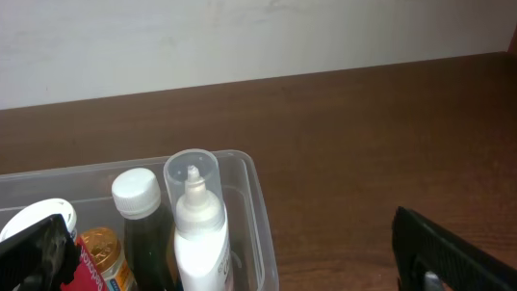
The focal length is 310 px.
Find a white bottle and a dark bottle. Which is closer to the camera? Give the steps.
White bottle: at (199, 212), depth ≈ 16.9 cm
Dark bottle: at (136, 191), depth ≈ 19.9 cm
Depths: 16.9 < 19.9
Closer to the camera: white bottle
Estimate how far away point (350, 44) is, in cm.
59.5
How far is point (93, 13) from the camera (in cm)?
56.6
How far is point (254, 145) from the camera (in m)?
0.431
